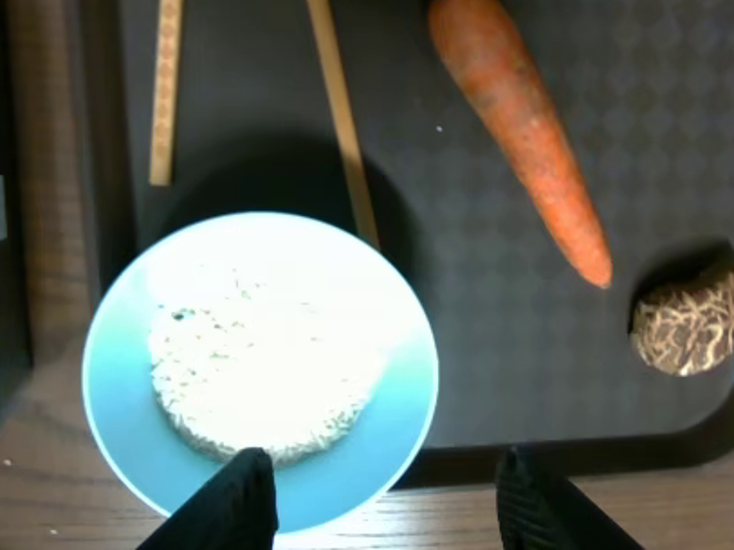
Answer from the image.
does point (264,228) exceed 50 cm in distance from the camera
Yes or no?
no
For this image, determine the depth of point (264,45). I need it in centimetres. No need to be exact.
about 22 cm
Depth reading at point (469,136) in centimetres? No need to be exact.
about 24 cm
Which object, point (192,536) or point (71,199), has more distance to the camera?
point (71,199)
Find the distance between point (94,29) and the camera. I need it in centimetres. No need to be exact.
about 21 cm
